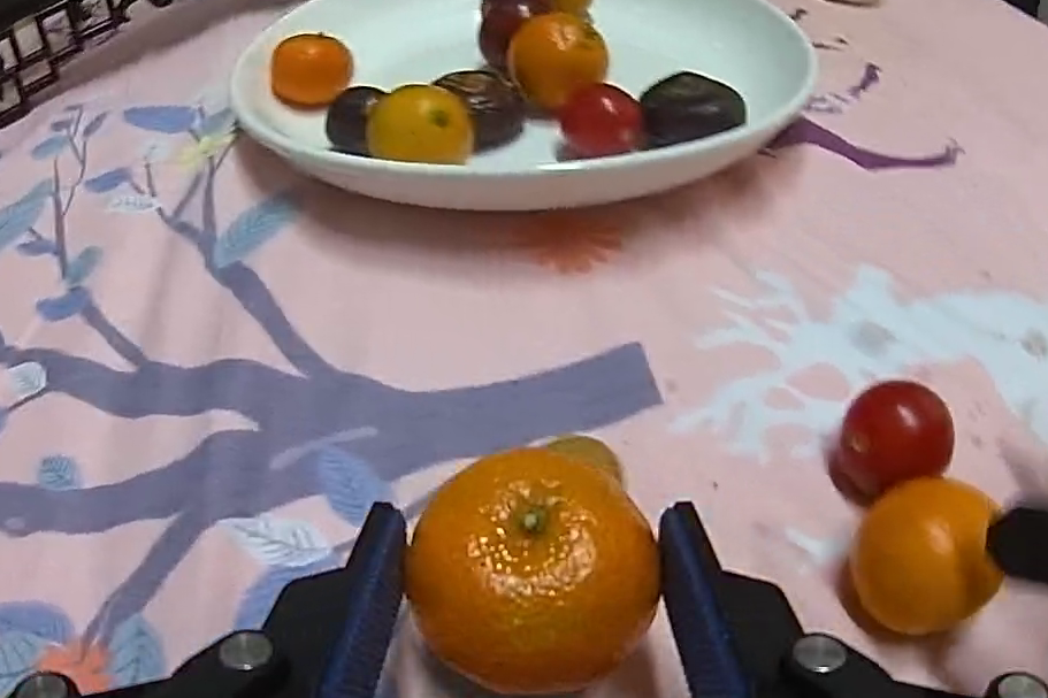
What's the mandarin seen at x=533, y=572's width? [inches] 1.7 inches or so.
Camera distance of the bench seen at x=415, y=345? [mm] The camera is 206 millimeters from the bench seen at x=415, y=345.
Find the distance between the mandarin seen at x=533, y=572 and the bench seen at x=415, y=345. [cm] Somewhere around 11.0 centimeters.
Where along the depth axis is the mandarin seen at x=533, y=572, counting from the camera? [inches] Looks like 4.2 inches.
